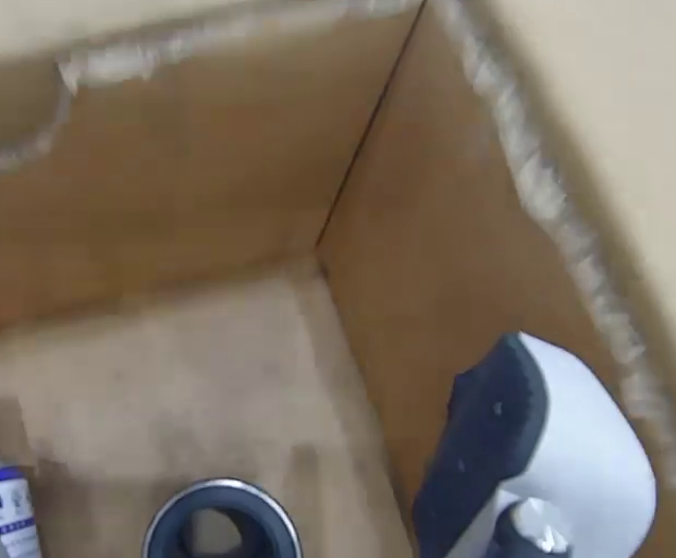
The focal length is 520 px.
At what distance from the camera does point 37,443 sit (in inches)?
8.12

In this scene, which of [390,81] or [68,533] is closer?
[390,81]

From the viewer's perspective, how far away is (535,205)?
0.398 ft

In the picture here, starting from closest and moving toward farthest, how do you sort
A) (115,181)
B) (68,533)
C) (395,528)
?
(115,181) < (68,533) < (395,528)

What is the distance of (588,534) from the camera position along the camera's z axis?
0.080m

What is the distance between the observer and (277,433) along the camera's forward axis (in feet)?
0.761

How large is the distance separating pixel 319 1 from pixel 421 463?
0.542 feet

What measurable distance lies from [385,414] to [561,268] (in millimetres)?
133

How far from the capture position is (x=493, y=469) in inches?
3.41

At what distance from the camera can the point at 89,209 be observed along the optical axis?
0.160 metres

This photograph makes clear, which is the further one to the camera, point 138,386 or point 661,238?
point 138,386

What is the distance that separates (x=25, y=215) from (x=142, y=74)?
0.065 metres

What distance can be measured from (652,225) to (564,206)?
1.5 centimetres

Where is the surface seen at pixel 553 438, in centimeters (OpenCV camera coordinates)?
(3.1, 2.4, 8.4)

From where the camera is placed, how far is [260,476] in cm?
22.5

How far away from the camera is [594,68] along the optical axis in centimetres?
12.1

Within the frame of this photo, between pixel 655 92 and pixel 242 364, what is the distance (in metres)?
0.178

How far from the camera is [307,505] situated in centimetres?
22.5

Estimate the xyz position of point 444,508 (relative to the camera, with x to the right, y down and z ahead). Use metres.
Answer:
(0.018, 0.040, 0.093)

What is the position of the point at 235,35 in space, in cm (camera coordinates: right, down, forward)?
(-2.4, -5.6, 12.2)

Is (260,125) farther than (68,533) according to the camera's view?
No

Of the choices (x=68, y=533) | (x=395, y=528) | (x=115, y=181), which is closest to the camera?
(x=115, y=181)

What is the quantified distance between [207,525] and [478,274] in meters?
0.146
